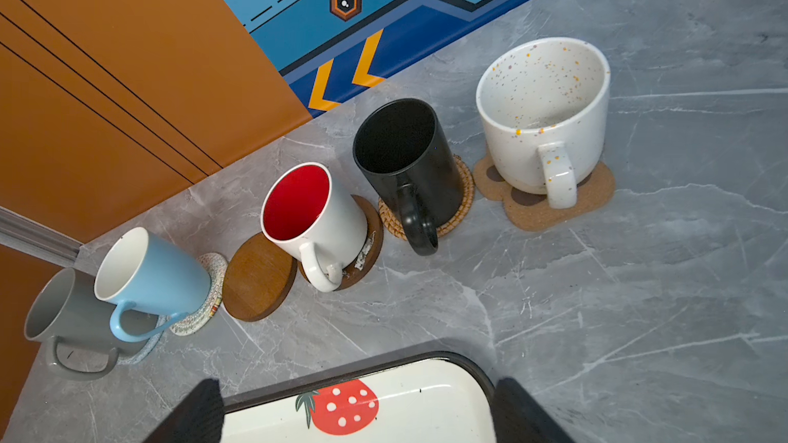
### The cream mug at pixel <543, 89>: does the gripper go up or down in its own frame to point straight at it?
For pointing at the cream mug at pixel <543, 89>, the required vertical shift in the end effector's frame is up.

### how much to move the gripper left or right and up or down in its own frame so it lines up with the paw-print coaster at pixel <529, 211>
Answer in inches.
Move the gripper 6.1 inches to the right and 2.5 inches down.

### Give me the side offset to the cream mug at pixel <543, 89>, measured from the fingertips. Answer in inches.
Maybe 6.5 inches to the right.

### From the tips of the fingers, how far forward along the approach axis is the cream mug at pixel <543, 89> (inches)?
10.0 inches forward.

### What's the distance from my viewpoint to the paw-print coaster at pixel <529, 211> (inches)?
Approximately 12.3 inches.

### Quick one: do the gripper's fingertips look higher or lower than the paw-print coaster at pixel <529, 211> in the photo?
The gripper's fingertips are lower in the photo.

